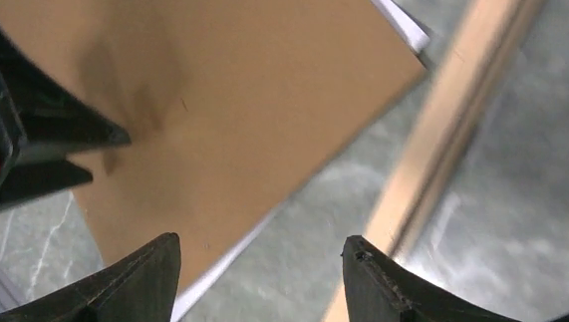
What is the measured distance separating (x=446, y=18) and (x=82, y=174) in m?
0.290

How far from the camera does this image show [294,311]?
0.863 feet

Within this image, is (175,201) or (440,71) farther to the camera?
(175,201)

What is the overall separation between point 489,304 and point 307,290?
10.1 cm

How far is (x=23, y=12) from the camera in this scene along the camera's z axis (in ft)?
1.449

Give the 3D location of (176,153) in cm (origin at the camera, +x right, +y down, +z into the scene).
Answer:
(-7.8, -0.5, 31.3)

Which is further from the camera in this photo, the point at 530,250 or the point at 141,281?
the point at 530,250

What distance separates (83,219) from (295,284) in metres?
0.243

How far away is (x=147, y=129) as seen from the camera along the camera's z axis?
1.085 ft

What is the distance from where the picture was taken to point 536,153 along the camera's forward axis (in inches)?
7.24

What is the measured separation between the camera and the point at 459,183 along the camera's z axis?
0.666ft

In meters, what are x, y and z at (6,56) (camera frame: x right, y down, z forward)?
(-0.164, -0.061, 0.254)

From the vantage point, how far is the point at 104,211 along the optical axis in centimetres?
37.7

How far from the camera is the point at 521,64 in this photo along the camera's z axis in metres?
0.186

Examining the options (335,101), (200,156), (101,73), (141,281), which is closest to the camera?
(141,281)

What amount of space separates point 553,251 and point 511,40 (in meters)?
0.091

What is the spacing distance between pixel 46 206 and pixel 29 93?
0.733 ft

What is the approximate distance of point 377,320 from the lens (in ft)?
0.314

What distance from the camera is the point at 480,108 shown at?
7.71 inches

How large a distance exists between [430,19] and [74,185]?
28.7 centimetres

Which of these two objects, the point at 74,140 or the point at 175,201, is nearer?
the point at 74,140

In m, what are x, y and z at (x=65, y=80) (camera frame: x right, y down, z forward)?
(-0.203, -0.074, 0.400)

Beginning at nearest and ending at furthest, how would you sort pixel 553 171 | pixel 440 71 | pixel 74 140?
pixel 553 171
pixel 440 71
pixel 74 140
